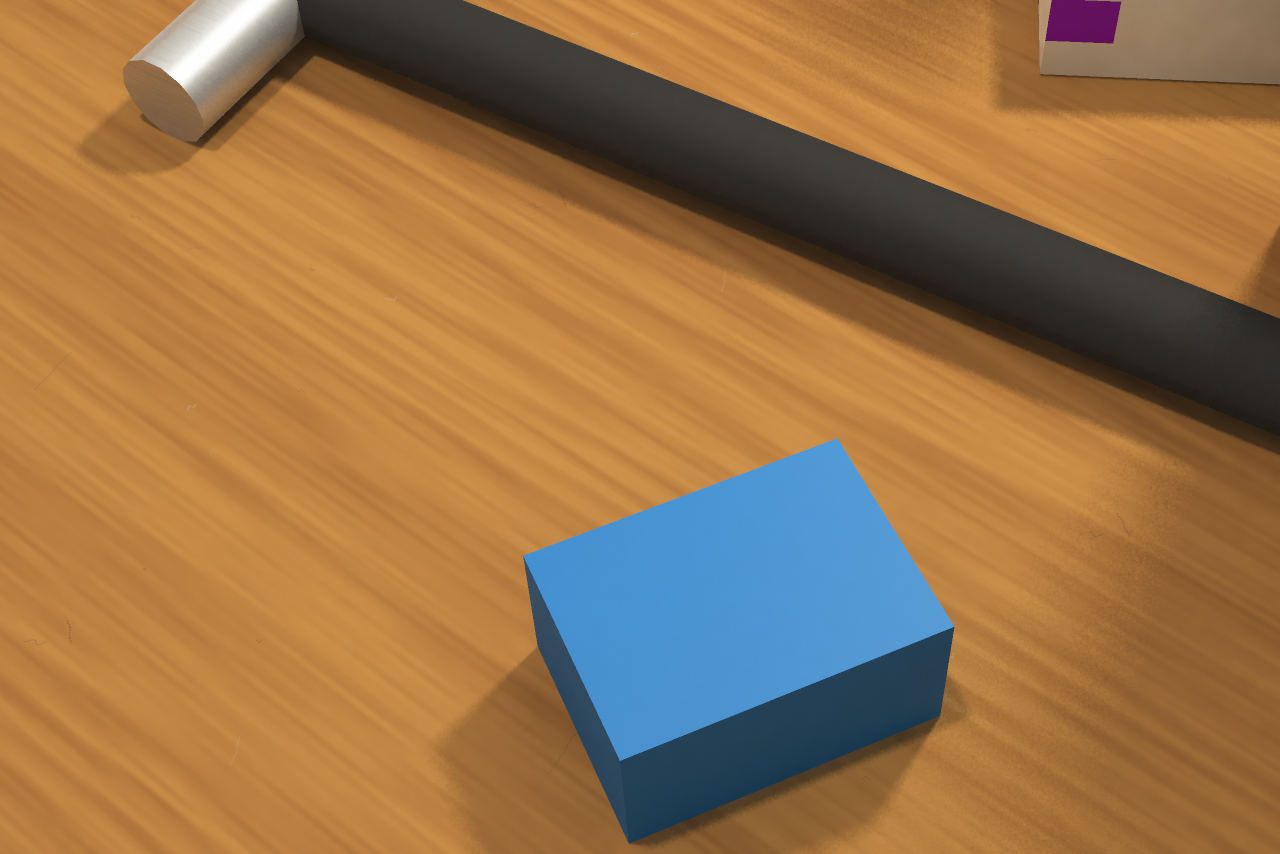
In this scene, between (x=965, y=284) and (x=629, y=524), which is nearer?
(x=629, y=524)

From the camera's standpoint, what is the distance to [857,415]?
46.3cm

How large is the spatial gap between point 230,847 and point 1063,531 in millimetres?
193

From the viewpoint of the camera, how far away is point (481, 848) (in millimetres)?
399

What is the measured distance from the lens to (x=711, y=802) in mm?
400

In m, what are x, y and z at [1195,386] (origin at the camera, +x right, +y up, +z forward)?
(0.126, 0.009, 0.446)

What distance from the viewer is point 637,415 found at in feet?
1.527

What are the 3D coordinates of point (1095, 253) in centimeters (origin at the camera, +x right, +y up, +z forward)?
(10.6, 4.0, 45.8)

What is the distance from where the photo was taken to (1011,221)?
465mm

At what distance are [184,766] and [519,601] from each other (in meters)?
0.079

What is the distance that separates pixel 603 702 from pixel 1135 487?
143 millimetres

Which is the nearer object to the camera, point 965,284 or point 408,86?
point 965,284

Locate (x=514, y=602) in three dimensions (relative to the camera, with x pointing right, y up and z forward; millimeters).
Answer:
(-28, -39, 435)

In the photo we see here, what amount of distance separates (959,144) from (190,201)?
7.95 inches

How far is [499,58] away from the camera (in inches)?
20.03

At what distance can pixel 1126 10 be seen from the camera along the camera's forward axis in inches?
20.05

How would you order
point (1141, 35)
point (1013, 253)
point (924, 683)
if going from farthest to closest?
point (1141, 35) > point (1013, 253) > point (924, 683)

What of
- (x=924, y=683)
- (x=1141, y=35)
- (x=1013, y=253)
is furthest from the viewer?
(x=1141, y=35)

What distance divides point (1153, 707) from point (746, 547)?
0.094 meters

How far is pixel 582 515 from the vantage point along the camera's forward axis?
449 millimetres

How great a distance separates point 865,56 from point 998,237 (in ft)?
0.323

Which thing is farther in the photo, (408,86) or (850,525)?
(408,86)

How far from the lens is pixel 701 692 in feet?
1.243
